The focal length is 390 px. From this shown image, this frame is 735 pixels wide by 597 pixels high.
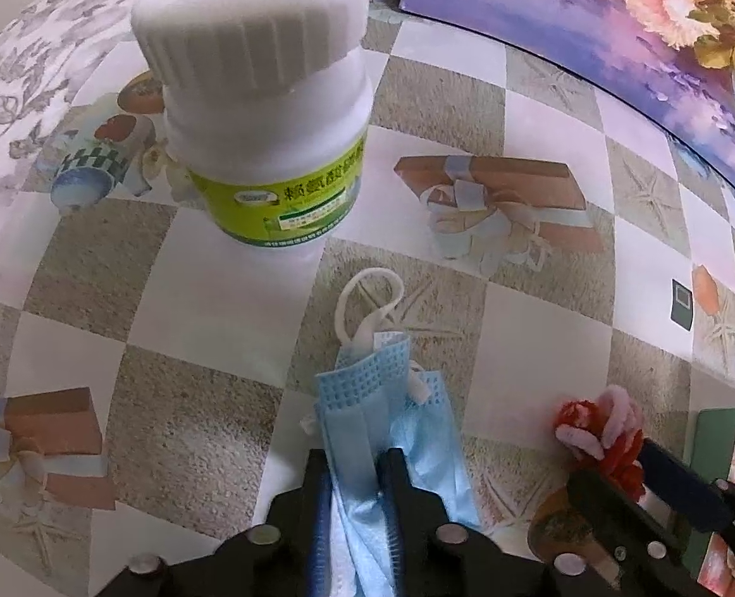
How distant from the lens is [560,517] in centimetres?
12.7

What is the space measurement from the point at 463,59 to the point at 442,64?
0.02m

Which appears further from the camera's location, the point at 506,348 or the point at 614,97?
the point at 614,97

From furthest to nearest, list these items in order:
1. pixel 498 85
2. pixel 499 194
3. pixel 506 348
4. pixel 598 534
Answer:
1. pixel 498 85
2. pixel 499 194
3. pixel 506 348
4. pixel 598 534

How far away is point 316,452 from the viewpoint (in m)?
0.11

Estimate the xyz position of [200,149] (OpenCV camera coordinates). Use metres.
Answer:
(-0.040, -0.038, 0.084)

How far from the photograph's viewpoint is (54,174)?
150 millimetres

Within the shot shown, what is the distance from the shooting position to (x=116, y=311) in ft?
0.44

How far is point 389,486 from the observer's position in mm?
96

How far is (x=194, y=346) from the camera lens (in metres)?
0.13

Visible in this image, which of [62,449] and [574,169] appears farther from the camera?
[574,169]

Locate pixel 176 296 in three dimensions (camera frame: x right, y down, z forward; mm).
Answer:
(-74, -3, 138)

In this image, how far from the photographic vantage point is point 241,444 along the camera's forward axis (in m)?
0.12

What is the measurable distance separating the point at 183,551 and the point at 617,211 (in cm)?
25.5

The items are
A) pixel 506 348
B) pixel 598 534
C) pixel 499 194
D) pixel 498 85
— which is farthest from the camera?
pixel 498 85

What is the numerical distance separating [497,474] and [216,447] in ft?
0.35

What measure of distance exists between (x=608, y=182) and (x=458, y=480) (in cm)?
17.4

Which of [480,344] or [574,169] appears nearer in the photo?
[480,344]

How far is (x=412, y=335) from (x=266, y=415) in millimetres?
60

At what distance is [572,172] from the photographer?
176mm

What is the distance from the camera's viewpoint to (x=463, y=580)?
57 millimetres

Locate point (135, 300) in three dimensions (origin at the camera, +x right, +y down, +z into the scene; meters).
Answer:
(-0.092, -0.002, 0.136)

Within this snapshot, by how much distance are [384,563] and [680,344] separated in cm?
18.2
